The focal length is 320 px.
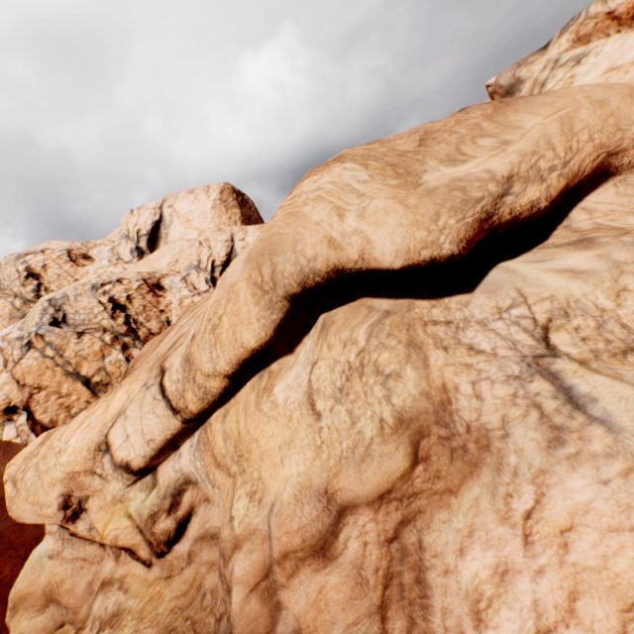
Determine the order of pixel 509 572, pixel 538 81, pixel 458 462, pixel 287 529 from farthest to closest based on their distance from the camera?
pixel 538 81 > pixel 287 529 > pixel 458 462 > pixel 509 572

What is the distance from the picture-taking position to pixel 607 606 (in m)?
3.65

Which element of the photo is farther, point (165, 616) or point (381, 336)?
point (165, 616)

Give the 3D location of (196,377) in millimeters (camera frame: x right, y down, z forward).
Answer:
(-2858, 1447, 7527)

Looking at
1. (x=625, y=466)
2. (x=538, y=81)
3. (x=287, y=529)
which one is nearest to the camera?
(x=625, y=466)

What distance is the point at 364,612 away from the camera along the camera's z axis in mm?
5449

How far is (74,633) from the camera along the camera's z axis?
8.91 metres

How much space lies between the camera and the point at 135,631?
8031 mm

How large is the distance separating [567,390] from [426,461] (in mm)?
2463

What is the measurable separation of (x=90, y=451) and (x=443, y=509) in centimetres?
876

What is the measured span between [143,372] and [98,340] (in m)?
29.9

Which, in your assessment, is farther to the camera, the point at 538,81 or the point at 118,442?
the point at 538,81

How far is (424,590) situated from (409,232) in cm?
597

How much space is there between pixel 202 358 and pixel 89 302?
34164 millimetres

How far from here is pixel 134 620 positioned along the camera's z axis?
27.0ft

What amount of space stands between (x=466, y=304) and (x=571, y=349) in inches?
74.8

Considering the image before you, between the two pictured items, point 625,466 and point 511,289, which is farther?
point 511,289

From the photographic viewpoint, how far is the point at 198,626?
7.72 m

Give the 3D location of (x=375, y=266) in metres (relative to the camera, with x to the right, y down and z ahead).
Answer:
(1.17, -0.99, 6.28)

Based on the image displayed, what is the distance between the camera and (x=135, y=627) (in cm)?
809

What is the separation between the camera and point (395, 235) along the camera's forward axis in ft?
19.9

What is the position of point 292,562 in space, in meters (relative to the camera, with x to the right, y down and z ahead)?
(-0.44, 4.49, 5.81)

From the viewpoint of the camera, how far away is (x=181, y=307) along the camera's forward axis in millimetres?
39188
